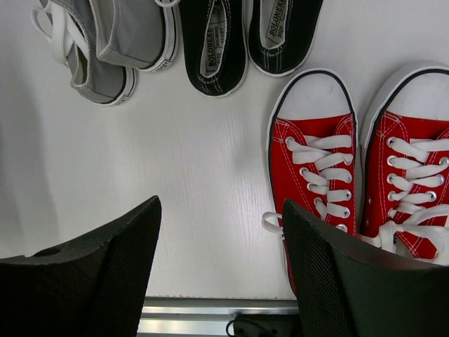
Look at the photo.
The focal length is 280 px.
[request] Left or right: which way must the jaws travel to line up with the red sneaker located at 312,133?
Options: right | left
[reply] right
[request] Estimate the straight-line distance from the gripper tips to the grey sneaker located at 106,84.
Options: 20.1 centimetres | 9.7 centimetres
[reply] 20.1 centimetres
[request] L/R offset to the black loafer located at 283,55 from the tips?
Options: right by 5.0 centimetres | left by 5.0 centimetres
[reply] right by 5.0 centimetres
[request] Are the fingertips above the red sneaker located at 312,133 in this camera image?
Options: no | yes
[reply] no
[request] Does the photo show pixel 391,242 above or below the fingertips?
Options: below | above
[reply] below
